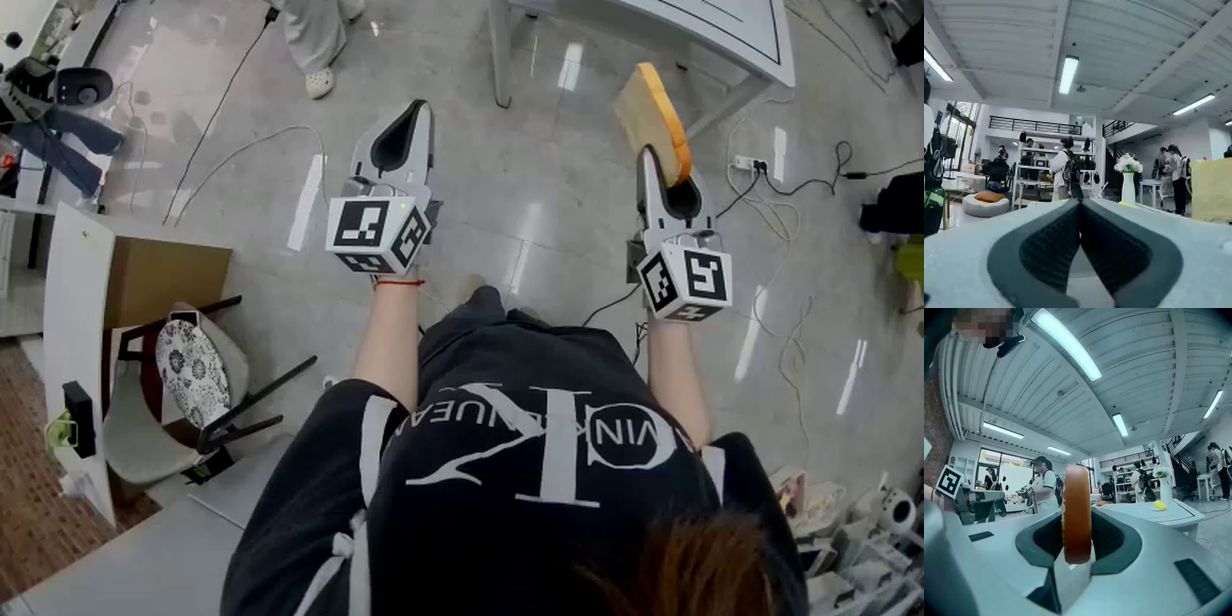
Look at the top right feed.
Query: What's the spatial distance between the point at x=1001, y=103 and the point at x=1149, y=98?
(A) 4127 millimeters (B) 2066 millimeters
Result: (A) 4127 millimeters
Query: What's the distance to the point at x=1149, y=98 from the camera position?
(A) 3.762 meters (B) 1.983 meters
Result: (A) 3.762 meters
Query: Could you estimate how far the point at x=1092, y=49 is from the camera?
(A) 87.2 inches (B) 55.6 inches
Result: (A) 87.2 inches
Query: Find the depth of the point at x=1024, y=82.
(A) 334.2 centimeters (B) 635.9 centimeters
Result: (A) 334.2 centimeters
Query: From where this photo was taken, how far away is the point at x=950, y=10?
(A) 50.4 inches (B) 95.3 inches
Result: (A) 50.4 inches
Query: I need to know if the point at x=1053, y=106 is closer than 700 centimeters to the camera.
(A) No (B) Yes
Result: (B) Yes
